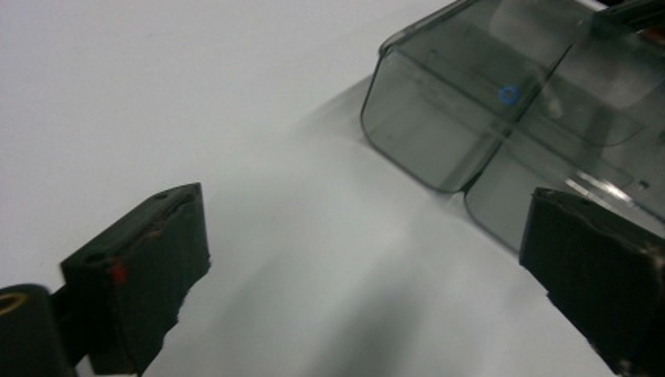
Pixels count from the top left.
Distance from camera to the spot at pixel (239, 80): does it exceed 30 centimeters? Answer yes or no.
No

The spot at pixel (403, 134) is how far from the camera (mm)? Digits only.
176

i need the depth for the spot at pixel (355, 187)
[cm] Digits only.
15.2

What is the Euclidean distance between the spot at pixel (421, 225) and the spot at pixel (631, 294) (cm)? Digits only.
8.8

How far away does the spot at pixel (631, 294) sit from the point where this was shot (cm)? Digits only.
6.1

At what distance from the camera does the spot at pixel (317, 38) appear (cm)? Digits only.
21.8

